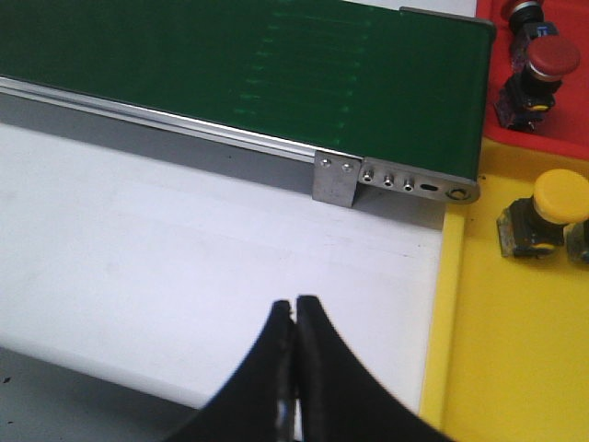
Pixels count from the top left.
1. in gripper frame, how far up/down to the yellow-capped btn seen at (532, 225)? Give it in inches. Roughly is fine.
Down by 2 inches.
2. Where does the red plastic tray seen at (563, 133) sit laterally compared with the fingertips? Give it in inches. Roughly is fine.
Right by 9 inches.
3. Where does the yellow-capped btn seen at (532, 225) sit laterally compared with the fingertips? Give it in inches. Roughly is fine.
Right by 6 inches.
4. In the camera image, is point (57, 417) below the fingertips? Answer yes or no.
Yes.
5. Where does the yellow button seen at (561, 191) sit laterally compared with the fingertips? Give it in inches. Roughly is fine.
Right by 7 inches.
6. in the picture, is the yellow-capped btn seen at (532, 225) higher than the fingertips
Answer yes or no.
Yes.
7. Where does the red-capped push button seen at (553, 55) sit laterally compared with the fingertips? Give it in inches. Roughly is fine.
Right by 7 inches.
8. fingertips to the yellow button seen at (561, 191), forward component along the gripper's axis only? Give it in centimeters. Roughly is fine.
18 centimeters.
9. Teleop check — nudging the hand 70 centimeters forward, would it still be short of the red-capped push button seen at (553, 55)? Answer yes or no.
No.
